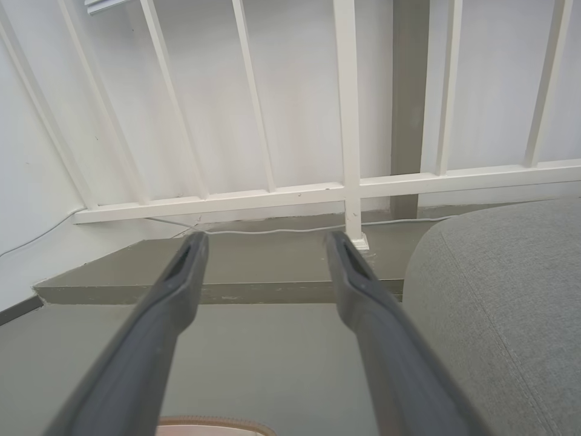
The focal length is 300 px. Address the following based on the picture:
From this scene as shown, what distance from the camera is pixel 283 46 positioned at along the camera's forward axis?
81.8 centimetres

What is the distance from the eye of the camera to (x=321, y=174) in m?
1.00

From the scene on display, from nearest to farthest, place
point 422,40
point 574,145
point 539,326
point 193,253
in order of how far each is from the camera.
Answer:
1. point 193,253
2. point 539,326
3. point 422,40
4. point 574,145

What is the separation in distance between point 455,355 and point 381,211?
27.75 inches

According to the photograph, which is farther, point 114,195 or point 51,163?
point 114,195

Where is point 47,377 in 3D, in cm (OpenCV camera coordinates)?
(-58.2, 38.6, 63.6)

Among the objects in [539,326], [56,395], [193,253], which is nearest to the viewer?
[193,253]

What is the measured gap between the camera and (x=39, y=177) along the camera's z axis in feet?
2.50

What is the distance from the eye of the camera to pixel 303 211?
1.03 metres

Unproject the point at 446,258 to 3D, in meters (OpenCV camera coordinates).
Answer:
(0.194, 0.051, 0.390)

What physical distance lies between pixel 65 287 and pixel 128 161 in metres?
0.45

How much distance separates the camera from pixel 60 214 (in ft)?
2.71

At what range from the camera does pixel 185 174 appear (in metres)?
1.02

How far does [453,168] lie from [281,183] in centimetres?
50.6

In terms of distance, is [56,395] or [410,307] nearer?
[410,307]

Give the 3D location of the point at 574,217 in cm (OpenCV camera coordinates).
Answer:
(32.5, 0.0, 36.3)

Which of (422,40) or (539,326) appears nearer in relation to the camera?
(539,326)

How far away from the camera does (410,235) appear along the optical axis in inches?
32.81

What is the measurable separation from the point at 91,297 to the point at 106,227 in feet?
0.76

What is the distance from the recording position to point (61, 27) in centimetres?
68.4

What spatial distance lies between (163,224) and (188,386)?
59.0 centimetres

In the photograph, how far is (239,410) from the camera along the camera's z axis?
21.31 inches

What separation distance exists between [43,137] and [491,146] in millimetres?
1232
